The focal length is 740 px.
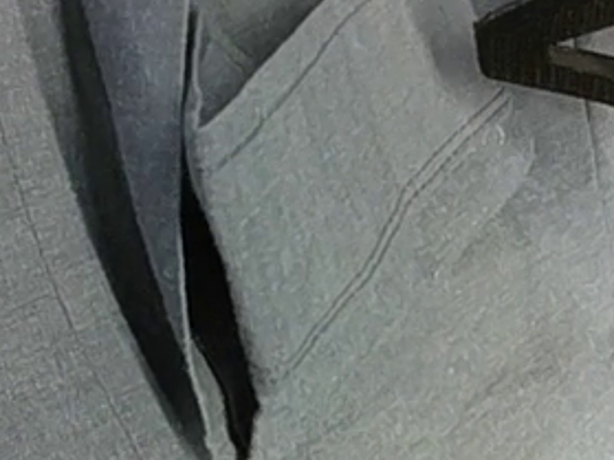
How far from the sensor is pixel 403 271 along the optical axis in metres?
0.182

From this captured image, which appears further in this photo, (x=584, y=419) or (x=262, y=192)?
(x=584, y=419)

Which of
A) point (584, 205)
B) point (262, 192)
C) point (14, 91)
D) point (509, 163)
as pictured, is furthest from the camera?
point (584, 205)

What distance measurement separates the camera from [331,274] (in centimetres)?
16.6

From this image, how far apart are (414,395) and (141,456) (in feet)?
0.254

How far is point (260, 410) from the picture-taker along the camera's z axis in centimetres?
15.9

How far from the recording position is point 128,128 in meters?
0.134

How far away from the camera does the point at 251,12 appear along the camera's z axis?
0.156 meters

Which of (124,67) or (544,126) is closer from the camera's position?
(124,67)

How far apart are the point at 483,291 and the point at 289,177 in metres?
0.077

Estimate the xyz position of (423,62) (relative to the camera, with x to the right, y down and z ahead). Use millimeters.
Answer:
(29, -41, 179)

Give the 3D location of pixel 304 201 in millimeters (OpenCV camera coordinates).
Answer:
(0, -6, 159)

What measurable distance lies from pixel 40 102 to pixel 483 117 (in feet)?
0.386

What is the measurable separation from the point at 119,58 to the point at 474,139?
0.102 metres

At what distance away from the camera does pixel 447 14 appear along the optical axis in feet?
0.603

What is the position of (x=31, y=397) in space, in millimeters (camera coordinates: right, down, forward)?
(-53, 32, 133)

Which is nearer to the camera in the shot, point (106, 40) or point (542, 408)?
point (106, 40)

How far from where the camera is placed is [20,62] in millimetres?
128

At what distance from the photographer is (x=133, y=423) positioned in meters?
0.144

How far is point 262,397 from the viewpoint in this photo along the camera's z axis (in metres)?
0.158

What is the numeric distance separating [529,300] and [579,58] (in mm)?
81

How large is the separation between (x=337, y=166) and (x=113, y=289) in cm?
5.7

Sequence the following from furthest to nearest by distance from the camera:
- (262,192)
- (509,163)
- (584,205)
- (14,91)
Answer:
(584,205) → (509,163) → (262,192) → (14,91)
